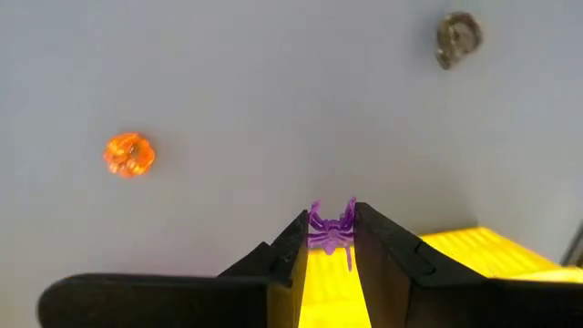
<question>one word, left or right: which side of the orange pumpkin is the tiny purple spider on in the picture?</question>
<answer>right</answer>
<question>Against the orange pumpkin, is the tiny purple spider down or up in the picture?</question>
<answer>down</answer>
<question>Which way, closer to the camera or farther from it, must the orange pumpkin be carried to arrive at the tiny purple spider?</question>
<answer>closer</answer>
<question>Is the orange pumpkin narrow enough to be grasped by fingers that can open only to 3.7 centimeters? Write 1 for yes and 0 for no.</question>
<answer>1</answer>
